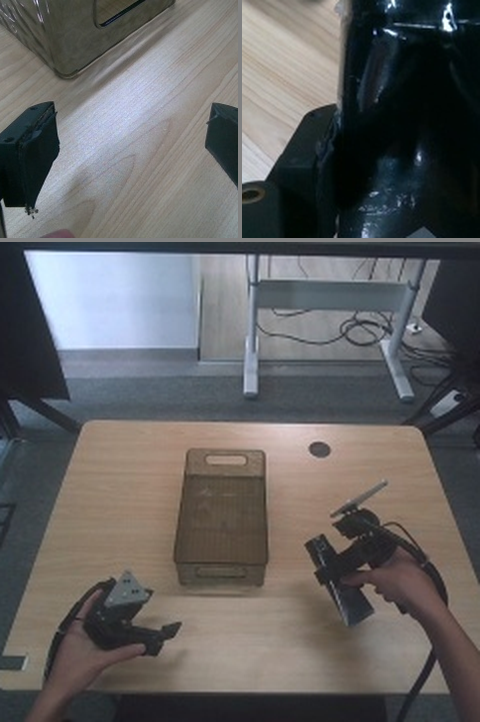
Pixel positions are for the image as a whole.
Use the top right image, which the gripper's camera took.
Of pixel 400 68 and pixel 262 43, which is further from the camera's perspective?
pixel 262 43

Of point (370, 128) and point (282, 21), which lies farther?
point (282, 21)

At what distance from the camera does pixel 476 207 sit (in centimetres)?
7.8

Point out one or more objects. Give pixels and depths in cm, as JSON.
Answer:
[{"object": "packet", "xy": [426, 79], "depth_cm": 7.3}]

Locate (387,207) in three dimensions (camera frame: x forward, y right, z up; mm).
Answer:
(79, 6, -20)

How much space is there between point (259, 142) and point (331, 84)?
0.188 ft

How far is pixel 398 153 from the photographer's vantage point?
0.255 feet

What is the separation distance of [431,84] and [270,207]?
0.039 metres

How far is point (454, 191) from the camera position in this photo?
3.02 inches

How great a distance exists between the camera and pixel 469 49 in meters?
0.071

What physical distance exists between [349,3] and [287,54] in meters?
0.139

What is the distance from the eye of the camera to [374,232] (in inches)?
3.18

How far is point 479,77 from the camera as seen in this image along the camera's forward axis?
0.240 feet

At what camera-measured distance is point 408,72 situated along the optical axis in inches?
2.90

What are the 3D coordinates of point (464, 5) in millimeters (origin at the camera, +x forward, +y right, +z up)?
(70, 21, 23)

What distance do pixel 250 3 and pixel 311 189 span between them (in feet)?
0.581

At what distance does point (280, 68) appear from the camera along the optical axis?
0.212 m
